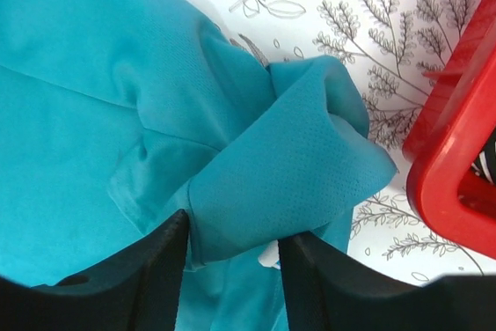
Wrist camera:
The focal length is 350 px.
- the striped garment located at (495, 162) approach depth from the jaw tips: 3.8 cm
- the teal cloth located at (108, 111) z distance from camera: 20.9 cm
- the teal cloth side relative to gripper (left/right): Left
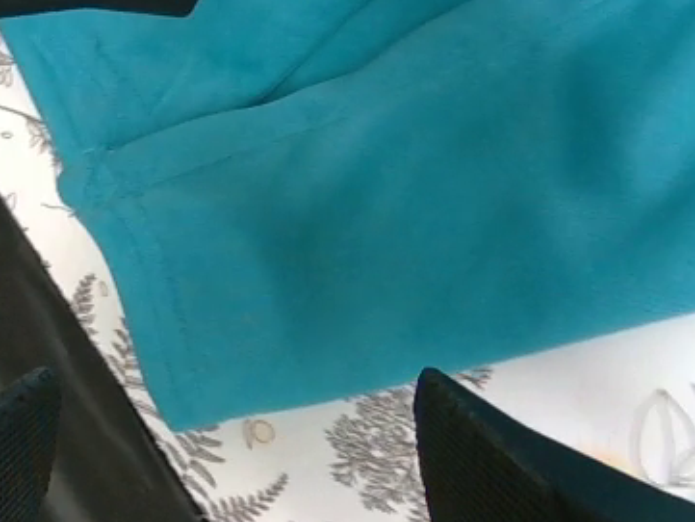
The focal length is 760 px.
- the teal cloth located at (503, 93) approach depth from the jaw tips: 6.3 cm
- the teal cloth side relative to gripper (left/right): Right
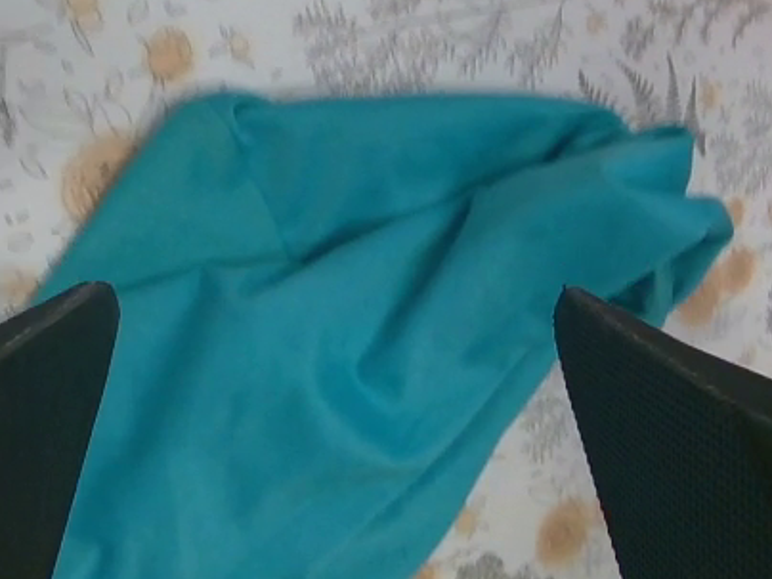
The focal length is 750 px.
- the teal cloth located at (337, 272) approach depth from the jaw tips: 10.1 cm
